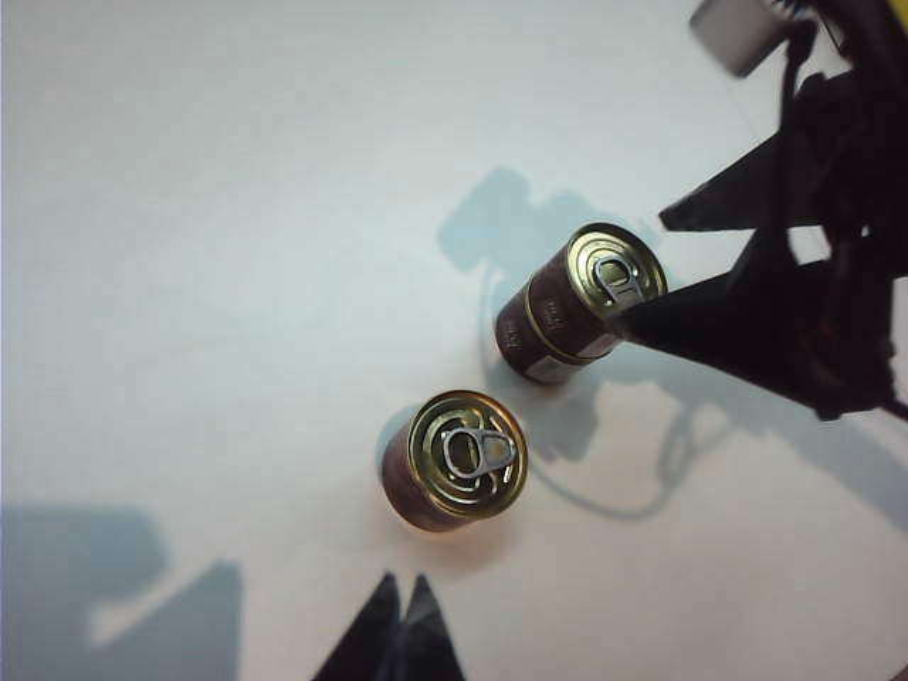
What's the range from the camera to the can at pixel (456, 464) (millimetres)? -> 256 mm
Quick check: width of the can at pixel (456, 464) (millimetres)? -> 62 mm
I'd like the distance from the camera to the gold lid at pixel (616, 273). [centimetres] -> 27.9 cm
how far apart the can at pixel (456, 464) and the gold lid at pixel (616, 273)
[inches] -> 4.2 in
